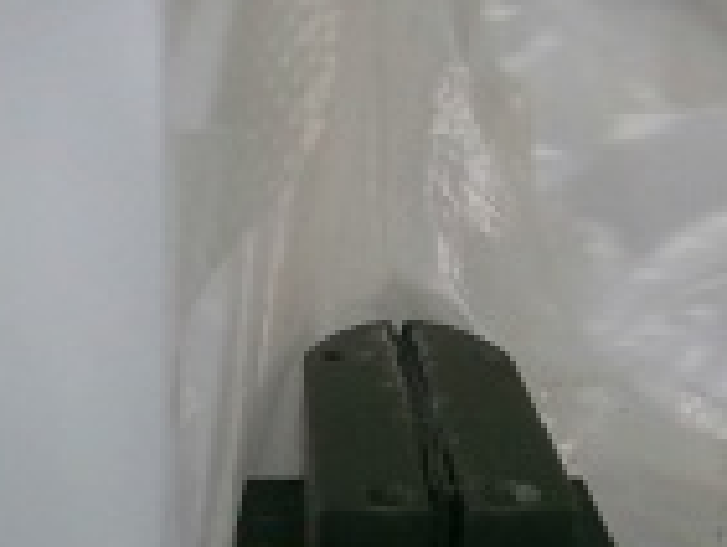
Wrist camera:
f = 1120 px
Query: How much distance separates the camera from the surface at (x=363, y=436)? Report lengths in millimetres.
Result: 87 mm, roughly.
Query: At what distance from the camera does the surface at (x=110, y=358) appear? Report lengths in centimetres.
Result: It's roughly 12.3 cm from the lens.
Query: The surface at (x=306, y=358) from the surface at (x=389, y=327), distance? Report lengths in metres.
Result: It's about 0.010 m.
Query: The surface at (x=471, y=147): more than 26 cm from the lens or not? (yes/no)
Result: no
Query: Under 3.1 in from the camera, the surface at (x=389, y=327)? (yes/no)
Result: no
